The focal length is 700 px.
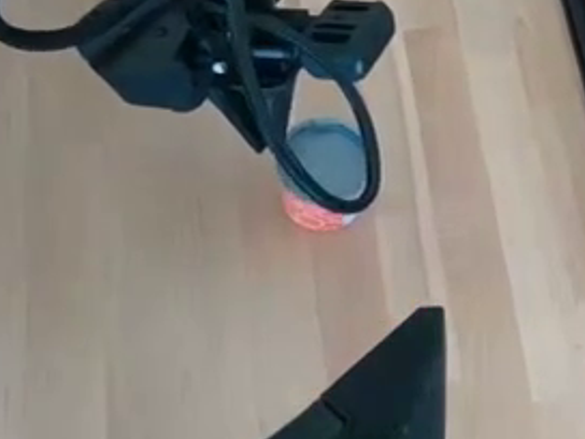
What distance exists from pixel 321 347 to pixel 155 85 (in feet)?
0.722

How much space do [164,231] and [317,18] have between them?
0.212 meters

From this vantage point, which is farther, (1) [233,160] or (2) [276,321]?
(1) [233,160]

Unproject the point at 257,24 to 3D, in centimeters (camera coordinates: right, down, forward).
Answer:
(-1.6, -9.9, 36.3)

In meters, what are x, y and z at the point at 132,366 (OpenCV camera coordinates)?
(-0.101, 0.097, 0.488)

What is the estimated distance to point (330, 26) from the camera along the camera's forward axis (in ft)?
1.194

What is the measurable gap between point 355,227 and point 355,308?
0.201 feet

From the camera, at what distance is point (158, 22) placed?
35.3cm

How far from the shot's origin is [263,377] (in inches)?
18.97

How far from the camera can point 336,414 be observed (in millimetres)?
68

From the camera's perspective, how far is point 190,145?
0.541 meters

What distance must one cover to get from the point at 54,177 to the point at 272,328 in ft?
0.617

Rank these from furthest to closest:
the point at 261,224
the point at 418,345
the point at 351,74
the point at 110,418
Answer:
the point at 261,224
the point at 110,418
the point at 351,74
the point at 418,345

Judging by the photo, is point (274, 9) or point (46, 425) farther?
point (46, 425)

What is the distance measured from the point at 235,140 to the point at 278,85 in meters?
0.152

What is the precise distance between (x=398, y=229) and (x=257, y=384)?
0.148 meters

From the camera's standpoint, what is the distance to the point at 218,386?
482mm

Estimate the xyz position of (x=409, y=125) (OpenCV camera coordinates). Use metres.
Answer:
(0.093, -0.074, 0.543)

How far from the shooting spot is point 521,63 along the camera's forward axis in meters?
0.560

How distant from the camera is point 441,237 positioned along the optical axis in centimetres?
51.1

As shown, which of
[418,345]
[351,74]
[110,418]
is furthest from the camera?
[110,418]

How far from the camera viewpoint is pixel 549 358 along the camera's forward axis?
18.79 inches

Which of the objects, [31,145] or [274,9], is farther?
[31,145]
